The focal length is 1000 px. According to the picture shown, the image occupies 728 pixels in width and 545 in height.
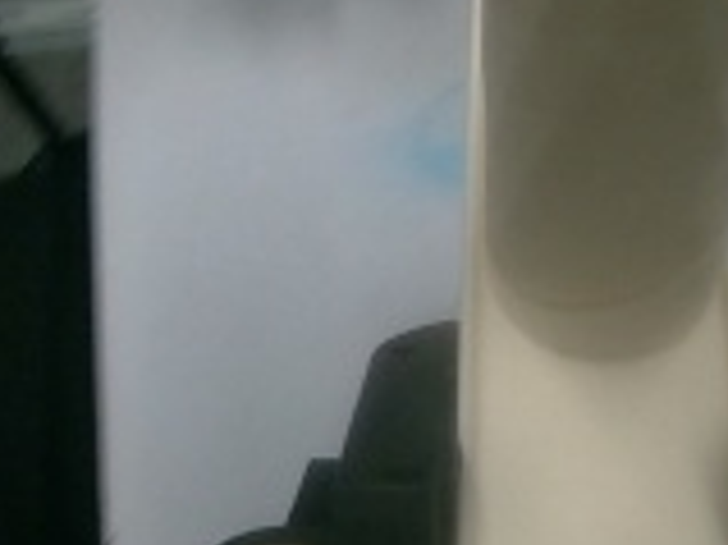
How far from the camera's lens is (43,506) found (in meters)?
0.262

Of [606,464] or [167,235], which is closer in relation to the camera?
[606,464]

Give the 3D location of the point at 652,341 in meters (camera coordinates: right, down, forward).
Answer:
(0.028, 0.007, 0.092)

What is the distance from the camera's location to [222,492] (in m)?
0.210

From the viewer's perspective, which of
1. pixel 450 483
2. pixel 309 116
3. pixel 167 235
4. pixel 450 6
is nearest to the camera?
pixel 450 483

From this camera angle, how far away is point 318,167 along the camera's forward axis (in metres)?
0.264

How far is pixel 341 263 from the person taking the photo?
24.5cm

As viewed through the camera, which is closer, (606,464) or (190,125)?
(606,464)

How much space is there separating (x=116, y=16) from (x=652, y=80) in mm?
257

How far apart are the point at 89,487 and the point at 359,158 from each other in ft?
0.363

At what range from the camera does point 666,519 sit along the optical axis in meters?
0.082

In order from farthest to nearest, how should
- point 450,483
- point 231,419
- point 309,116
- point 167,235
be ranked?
point 309,116 → point 167,235 → point 231,419 → point 450,483

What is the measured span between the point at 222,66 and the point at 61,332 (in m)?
0.087

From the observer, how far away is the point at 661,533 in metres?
0.081

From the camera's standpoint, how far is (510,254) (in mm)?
95

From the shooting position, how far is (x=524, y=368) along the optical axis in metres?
0.094

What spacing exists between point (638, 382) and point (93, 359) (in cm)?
22.2

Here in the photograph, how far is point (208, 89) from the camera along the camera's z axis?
0.934ft

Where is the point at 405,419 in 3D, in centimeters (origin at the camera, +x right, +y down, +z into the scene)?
(0.4, 1.3, 9.0)

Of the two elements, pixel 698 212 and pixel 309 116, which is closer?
pixel 698 212

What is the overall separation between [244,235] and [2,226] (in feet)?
0.342

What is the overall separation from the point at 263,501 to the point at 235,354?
0.038 meters

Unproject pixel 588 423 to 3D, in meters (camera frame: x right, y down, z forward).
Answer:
(0.021, 0.014, 0.089)
